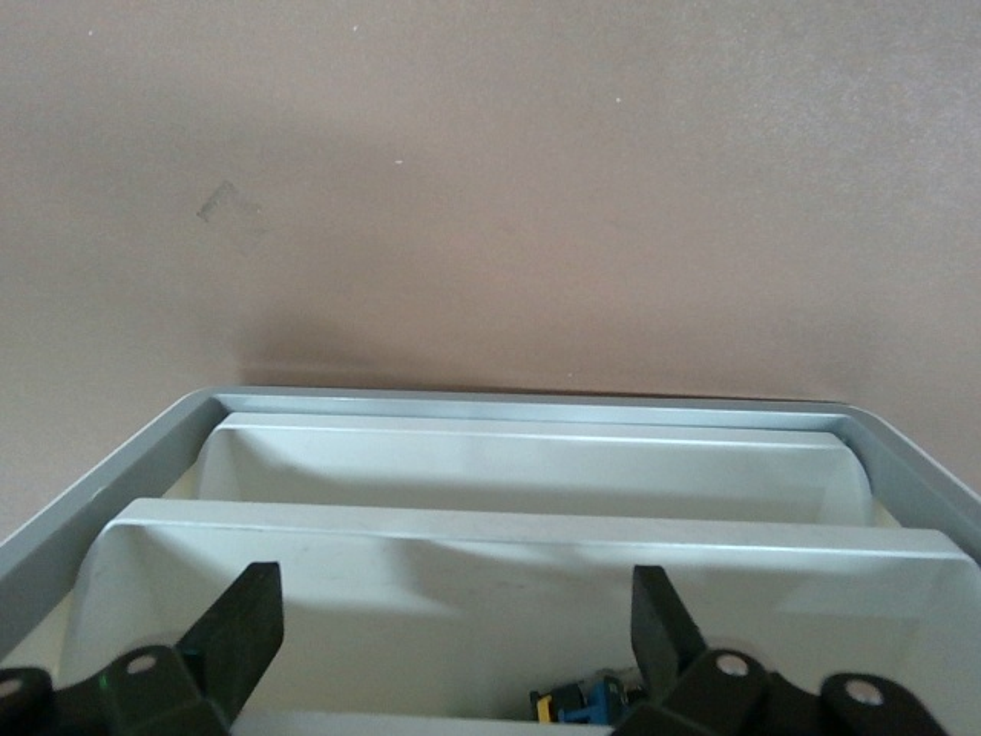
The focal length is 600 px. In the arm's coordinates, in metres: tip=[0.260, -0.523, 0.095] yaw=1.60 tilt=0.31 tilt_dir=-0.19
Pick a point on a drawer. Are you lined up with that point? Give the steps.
Drawer: at (521, 591)
Going straight down, the gripper lands at: (462, 570)
Gap right in the image ≈ 0.018 m
Gap up in the image ≈ -0.008 m
Image right, in the arm's axes = (cos(yaw), sin(yaw)) = (cos(1.60), sin(1.60)) = (-0.029, 1.000)
Image up, in the arm's axes = (-sin(yaw), cos(yaw)) = (-1.000, -0.029)
Move = gap right * image right + gap up * image up = 0.018 * (-0.029, 1.000) + (-0.008) * (-1.000, -0.029) = (0.007, 0.018) m
New position = tip + move = (0.260, -0.523) + (0.007, 0.018) = (0.267, -0.505) m
Distance to move = sqrt(0.007^2 + 0.018^2) = 0.019 m
Lined up (within 0.02 m)? 0.019 < 0.02, so yes
